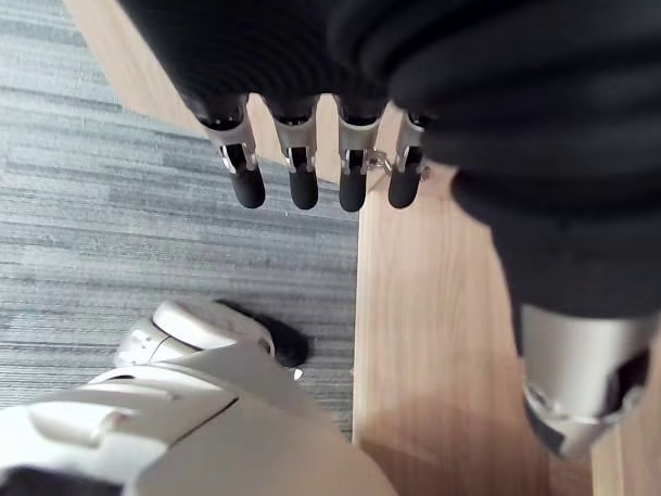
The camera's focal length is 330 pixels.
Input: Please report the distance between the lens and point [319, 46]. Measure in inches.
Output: 2.6
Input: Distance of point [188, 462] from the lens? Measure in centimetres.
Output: 11.2
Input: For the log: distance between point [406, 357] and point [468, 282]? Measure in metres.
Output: 0.187
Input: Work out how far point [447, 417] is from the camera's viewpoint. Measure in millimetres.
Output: 554
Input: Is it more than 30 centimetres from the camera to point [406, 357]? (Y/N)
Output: Y.
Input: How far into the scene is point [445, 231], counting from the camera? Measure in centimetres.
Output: 62.6
